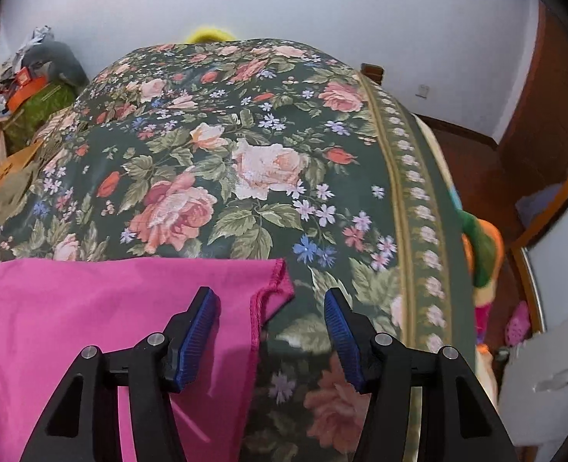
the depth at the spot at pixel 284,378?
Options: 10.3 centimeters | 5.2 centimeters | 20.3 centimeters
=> 10.3 centimeters
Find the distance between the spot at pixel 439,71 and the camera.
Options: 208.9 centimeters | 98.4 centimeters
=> 98.4 centimeters
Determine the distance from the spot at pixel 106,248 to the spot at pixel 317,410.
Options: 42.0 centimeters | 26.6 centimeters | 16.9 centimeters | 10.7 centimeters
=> 16.9 centimeters
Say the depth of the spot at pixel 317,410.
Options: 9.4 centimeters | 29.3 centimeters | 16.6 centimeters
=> 9.4 centimeters
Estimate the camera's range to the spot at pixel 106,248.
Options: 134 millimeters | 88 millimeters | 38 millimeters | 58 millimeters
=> 134 millimeters
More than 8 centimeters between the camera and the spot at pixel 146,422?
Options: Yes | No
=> No
